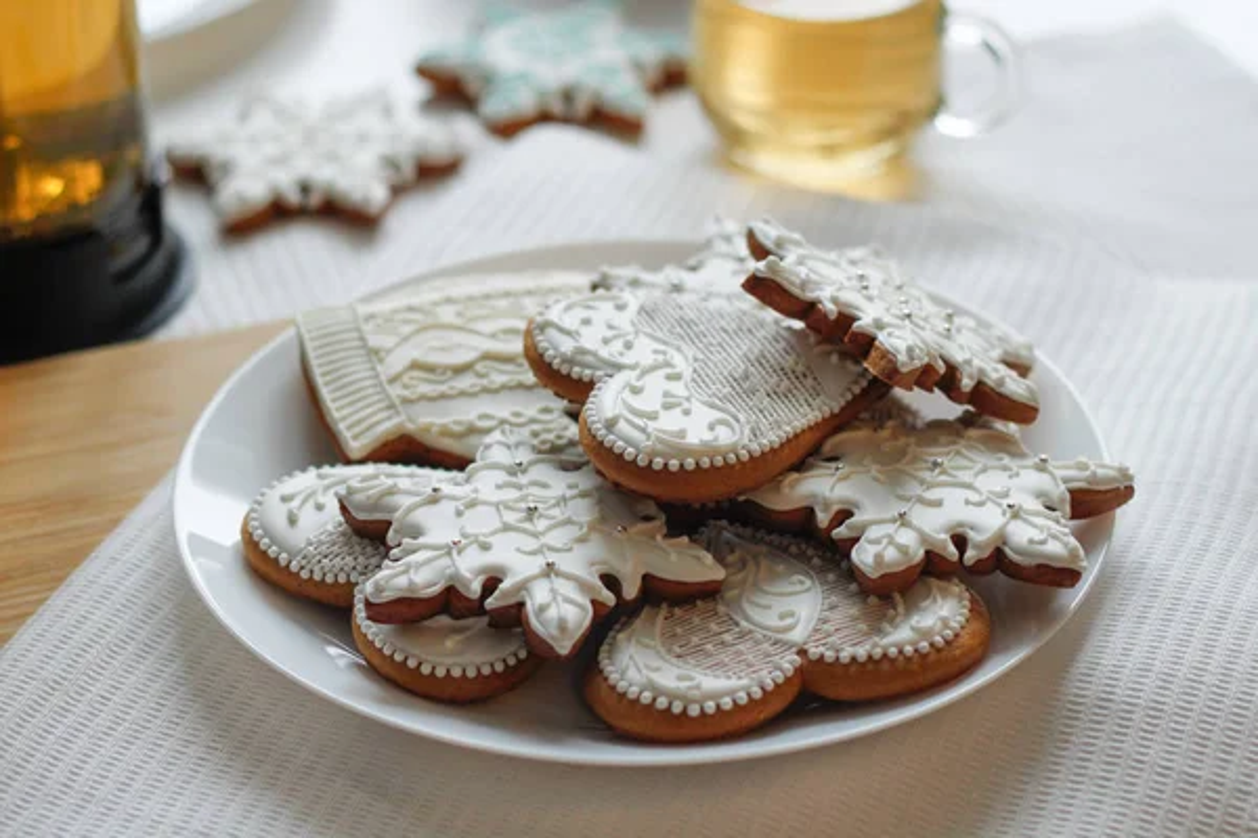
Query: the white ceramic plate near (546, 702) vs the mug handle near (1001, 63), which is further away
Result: The mug handle sits farther back.
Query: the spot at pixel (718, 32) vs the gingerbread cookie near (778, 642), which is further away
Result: The spot at pixel (718, 32) sits farther back.
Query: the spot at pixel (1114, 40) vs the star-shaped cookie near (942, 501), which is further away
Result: The spot at pixel (1114, 40) sits farther back.
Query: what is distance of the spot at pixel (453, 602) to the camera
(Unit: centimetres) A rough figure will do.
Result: It's 52 cm away.
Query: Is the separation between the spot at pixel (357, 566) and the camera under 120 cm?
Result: yes
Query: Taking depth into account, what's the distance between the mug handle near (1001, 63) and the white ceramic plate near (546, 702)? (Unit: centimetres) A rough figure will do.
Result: It's about 36 cm.
